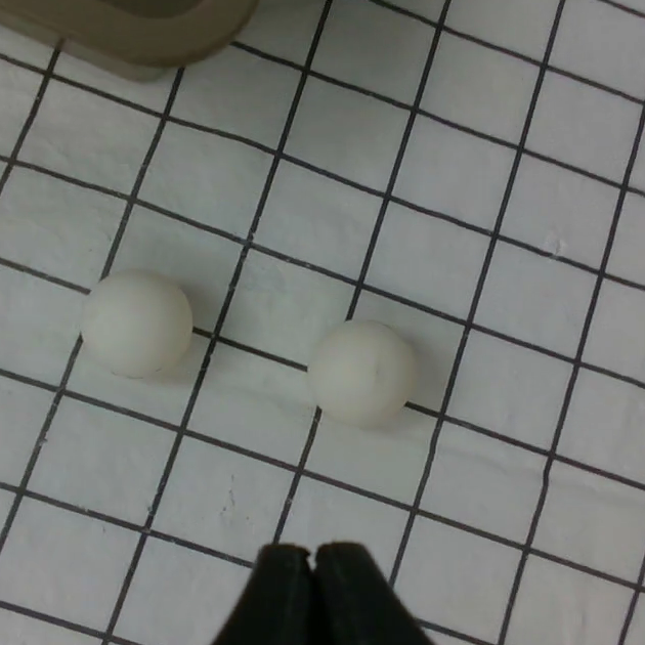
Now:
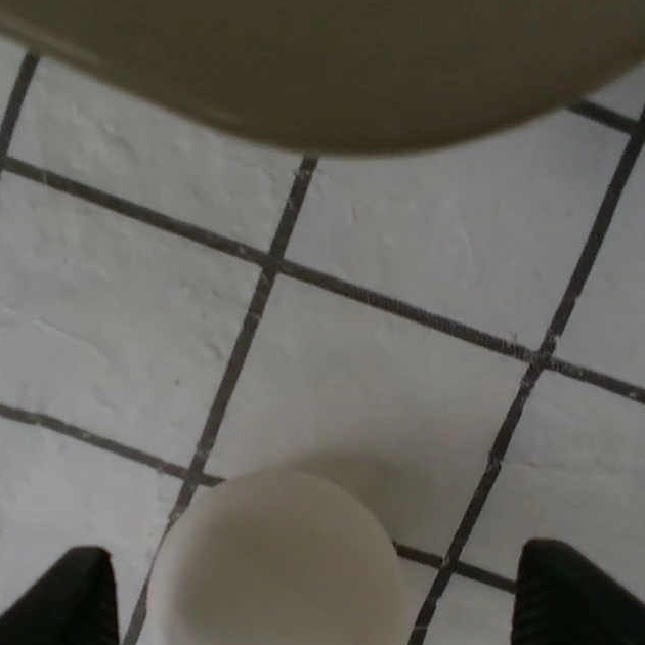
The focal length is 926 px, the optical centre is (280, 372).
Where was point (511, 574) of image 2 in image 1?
[243, 342]
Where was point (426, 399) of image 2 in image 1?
[200, 260]
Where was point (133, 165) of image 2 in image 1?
[69, 163]
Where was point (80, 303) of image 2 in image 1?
[45, 219]
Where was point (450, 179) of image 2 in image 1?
[204, 170]
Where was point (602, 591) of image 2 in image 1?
on the gripper
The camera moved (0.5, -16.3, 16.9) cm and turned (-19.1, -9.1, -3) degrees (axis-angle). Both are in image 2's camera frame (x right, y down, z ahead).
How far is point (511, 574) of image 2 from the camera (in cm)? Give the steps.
In image 1: (243, 342)
Lens distortion: small
Without the rotation = (243, 342) rotated by (19.1, 9.1, 3) degrees = (405, 17)
Disparity in y = 17 - 574 = -557 px
Pixels from centre = 17 - 372 = -355 px
Depth = (focal length × move down - pixels from centre × move ahead) / disparity = (926 × (-16.3) - (-355) × 16.9) / (-557) = (-15093.8 - (-5999.5)) / (-557) = -9094.3 / (-557) = 16.3 cm
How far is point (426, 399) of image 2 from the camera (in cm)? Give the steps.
In image 1: (200, 260)
Lens distortion: small
Without the rotation = (200, 260) rotated by (19.1, 9.1, 3) degrees = (363, -80)
Disparity in y = -80 - 399 = -479 px
Pixels from centre = -80 - 372 = -452 px
Depth = (focal length × move down - pixels from centre × move ahead) / disparity = (926 × (-16.3) - (-452) × 16.9) / (-479) = (-15093.8 - (-7638.8)) / (-479) = -7455 / (-479) = 15.6 cm
